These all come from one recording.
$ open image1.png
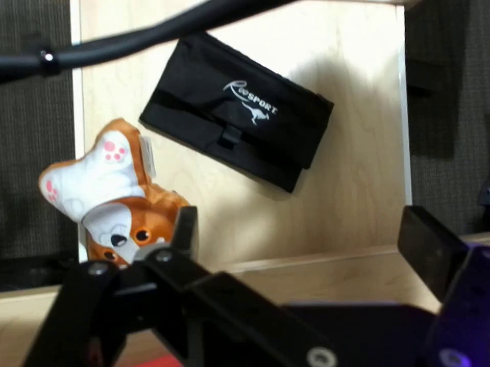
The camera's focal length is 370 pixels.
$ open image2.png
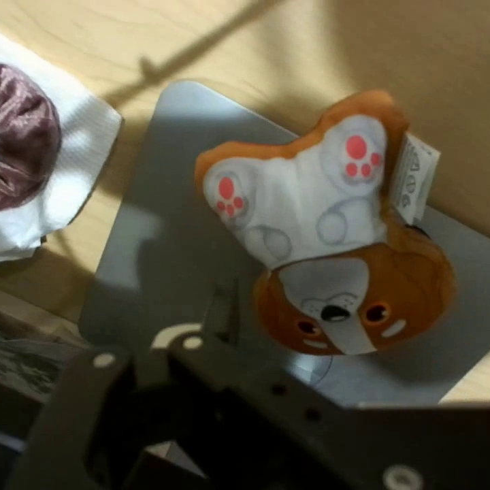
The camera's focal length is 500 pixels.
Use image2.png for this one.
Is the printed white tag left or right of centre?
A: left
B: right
B: right
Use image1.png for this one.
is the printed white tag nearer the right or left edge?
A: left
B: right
A: left
